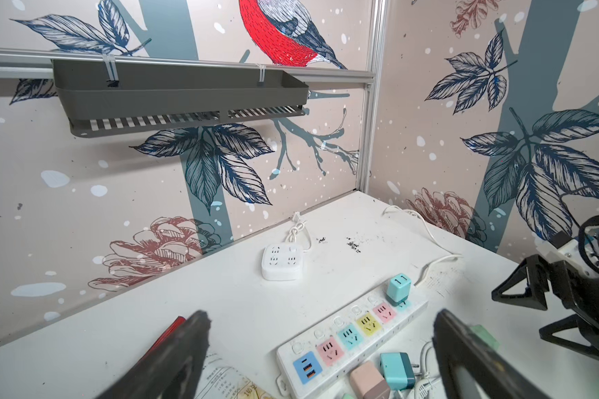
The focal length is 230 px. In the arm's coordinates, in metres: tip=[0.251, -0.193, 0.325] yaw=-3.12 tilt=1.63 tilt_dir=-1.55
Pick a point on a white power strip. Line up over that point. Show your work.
White power strip: pixel (351, 340)
Where the gripper would land: below the image
Gap right in the image ≈ 0.063 m
Gap up in the image ≈ 0.196 m
Image right, in the arm's axes = (cos(yaw), sin(yaw)) = (cos(-3.12), sin(-3.12)) = (-1.000, -0.022)
Image up, in the arm's axes = (-sin(yaw), cos(yaw)) = (0.022, -1.000)
Move = gap right × image right + gap up × image up = 0.063 × (-1.000, -0.022) + 0.196 × (0.022, -1.000) = (-0.059, -0.197) m
New position = tip + move = (0.251, -0.193) + (-0.059, -0.197) = (0.192, -0.390) m
Length of the move = √((-0.059)² + (-0.197)²) = 0.206 m
Lined up before the move (within 0.02 m)? 0.206 ≥ 0.02, so no
